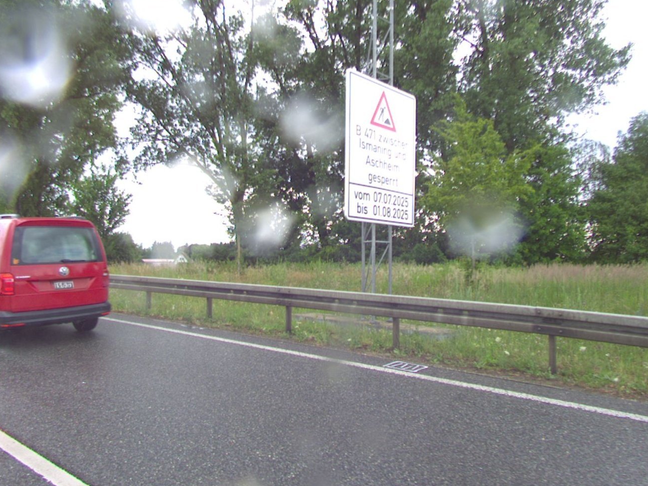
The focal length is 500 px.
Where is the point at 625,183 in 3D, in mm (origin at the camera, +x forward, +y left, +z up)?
(31508, -18490, 3577)

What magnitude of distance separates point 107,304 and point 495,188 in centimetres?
1176

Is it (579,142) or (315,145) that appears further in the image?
(315,145)

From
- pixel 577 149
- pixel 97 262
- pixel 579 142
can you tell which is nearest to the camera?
pixel 97 262

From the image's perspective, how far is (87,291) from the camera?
5.81 metres

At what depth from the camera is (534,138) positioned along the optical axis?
29.6 m

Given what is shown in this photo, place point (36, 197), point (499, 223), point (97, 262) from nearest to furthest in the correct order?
point (97, 262) < point (499, 223) < point (36, 197)

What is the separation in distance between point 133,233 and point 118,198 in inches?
874

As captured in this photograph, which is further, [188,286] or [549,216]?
[549,216]

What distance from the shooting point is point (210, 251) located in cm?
4203

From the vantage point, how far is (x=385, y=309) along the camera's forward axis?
6.90 m

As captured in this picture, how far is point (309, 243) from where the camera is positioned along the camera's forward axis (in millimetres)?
39154

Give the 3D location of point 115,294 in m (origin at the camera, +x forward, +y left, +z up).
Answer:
(6.21, 2.65, -0.63)

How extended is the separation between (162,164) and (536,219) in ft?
98.4

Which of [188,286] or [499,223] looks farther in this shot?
[499,223]

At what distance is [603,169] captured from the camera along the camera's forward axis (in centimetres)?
3224

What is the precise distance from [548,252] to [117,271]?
2720 cm

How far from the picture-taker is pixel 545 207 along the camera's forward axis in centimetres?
2889

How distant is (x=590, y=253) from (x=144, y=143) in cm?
3701

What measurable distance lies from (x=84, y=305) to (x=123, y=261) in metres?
0.70

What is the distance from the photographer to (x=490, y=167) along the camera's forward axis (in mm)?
14263

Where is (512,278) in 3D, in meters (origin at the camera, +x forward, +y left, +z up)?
(14.02, -5.18, -0.95)

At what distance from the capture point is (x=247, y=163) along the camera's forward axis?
2048cm
